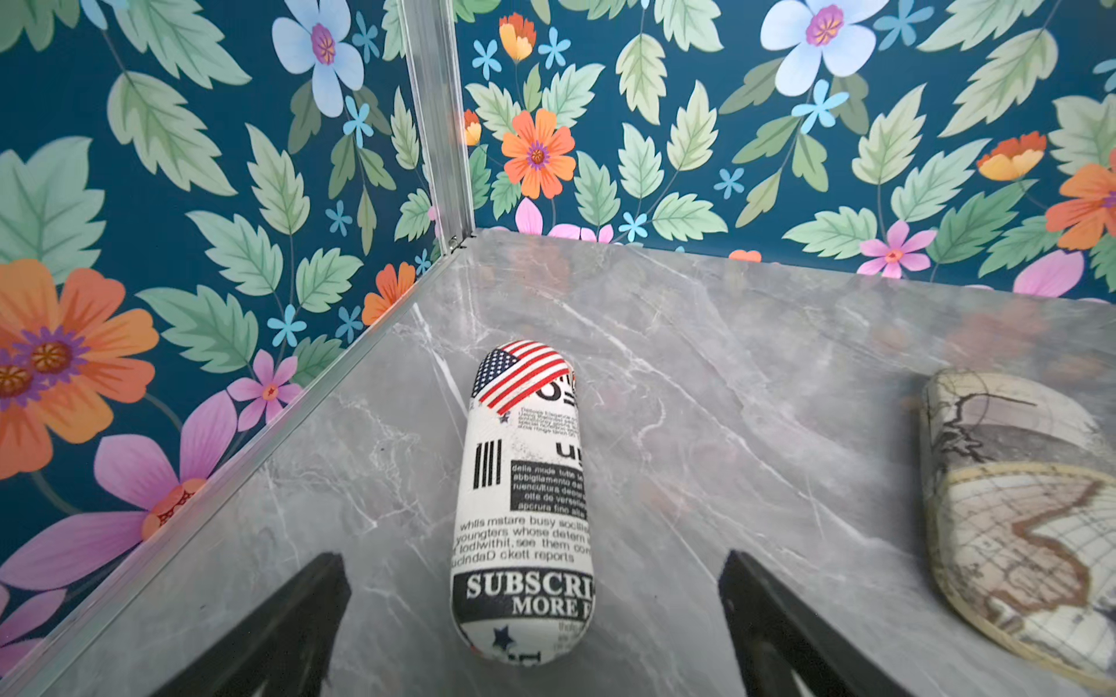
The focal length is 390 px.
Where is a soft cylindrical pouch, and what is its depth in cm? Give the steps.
Location: (523, 483)
Endpoints: (516, 341), (525, 664)
Apparent span = √((525 - 516)² + (664 - 341)²) = 323 px
True span ≈ 14.9 cm
Distance = focal length · true span / apparent span = 390 · 14.9 / 323 = 18.0 cm
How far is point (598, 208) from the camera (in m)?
0.433
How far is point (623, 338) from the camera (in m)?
0.316
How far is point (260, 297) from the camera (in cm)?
29.6
